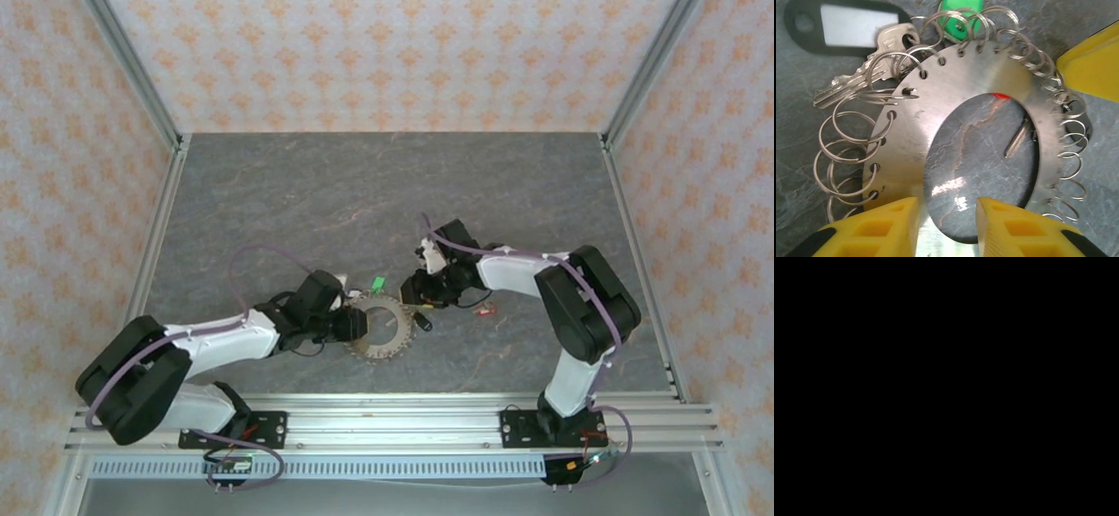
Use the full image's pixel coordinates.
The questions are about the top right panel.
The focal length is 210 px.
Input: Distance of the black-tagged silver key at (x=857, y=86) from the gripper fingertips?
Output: 6.5 cm.
